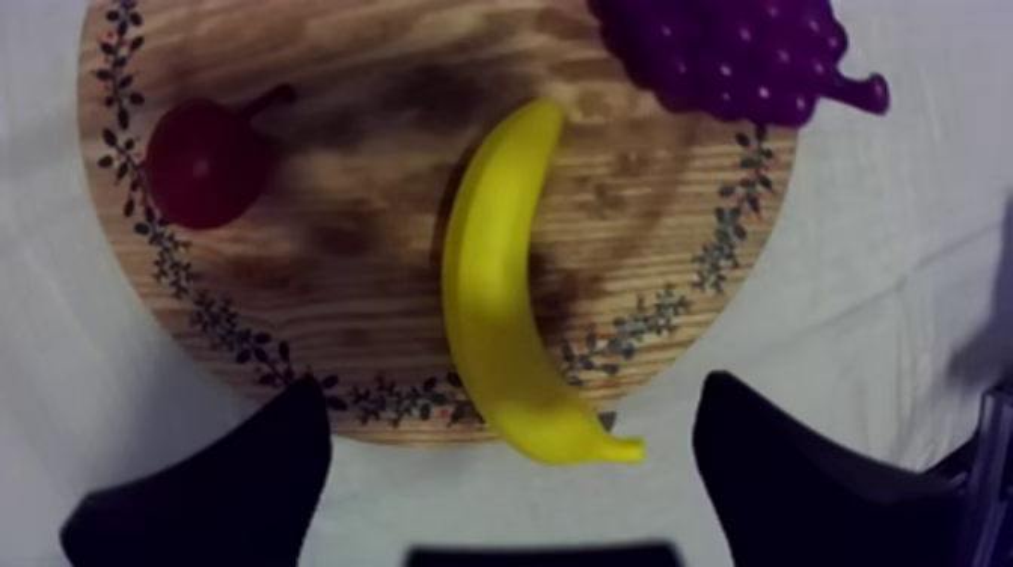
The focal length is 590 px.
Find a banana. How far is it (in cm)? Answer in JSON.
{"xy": [507, 287], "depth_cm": 21.9}
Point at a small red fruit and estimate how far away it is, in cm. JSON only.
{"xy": [204, 159], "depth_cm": 18.4}
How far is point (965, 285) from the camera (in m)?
0.296
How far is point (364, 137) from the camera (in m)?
0.236
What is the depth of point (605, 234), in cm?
25.3
